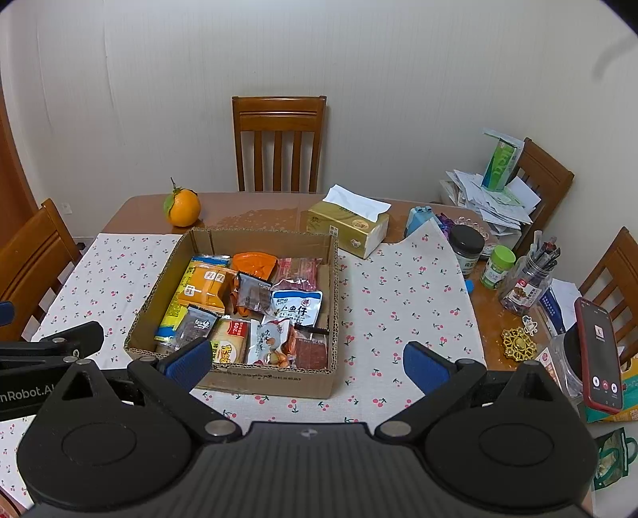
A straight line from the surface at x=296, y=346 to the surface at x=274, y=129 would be 103 cm long.
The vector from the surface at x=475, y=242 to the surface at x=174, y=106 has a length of 130 cm.
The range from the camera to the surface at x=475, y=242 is 48 cm.
